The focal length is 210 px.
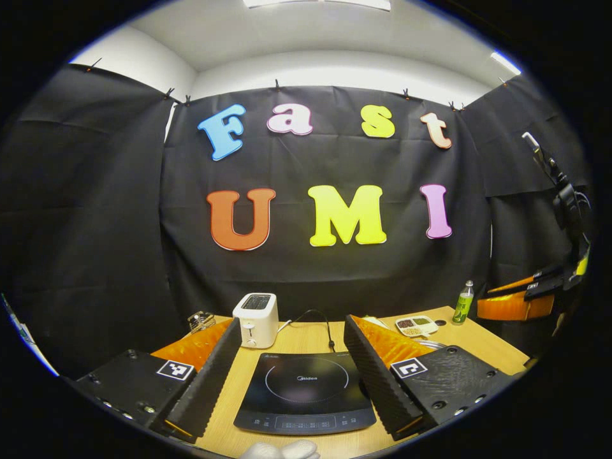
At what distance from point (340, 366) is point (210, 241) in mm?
731

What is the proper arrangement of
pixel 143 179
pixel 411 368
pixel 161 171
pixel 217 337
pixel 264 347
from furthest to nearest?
pixel 161 171
pixel 143 179
pixel 264 347
pixel 217 337
pixel 411 368

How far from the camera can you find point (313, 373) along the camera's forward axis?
37.0 centimetres

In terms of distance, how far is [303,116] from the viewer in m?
0.839

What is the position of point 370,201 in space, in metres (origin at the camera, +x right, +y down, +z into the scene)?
(0.278, -0.137, 0.847)

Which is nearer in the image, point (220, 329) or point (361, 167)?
point (220, 329)

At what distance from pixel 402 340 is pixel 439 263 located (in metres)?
0.949

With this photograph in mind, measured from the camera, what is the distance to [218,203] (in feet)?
2.680

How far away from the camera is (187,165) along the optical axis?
2.630 feet

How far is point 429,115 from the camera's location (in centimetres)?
84.8

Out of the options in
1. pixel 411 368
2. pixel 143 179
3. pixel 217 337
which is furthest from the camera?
pixel 143 179

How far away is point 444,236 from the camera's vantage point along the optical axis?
833 millimetres

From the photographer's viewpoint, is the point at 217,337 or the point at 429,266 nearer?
the point at 217,337

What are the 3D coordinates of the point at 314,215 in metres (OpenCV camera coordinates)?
(0.036, -0.067, 0.840)

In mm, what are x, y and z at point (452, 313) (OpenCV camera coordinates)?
(655, 414, 648)

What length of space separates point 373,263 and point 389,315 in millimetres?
310

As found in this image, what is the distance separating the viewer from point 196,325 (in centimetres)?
51.0

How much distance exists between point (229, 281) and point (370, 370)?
0.829 meters

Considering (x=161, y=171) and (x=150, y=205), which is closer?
(x=150, y=205)

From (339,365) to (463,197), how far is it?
1052 mm

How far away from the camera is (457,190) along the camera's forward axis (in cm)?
83.6

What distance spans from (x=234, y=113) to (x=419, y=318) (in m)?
1.360

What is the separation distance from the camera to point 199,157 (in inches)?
32.35
